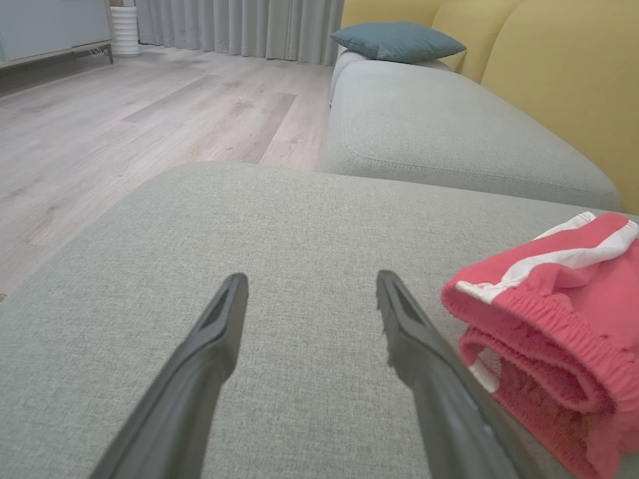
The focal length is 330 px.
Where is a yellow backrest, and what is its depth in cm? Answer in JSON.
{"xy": [618, 68], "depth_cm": 68.5}
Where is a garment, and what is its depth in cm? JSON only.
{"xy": [604, 397], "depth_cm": 13.4}
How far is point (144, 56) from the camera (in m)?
2.824
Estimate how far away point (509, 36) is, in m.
1.195
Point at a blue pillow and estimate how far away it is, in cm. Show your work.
Pixel: (408, 43)
Endpoints: (337, 42), (459, 42)
Size in pixels = 459 - 337 = 122 px
Actual size ≈ 57.8 cm
Depth = focal length × actual size / size in pixels = 330 × 57.8 / 122 = 156.3 cm
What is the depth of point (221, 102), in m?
1.907
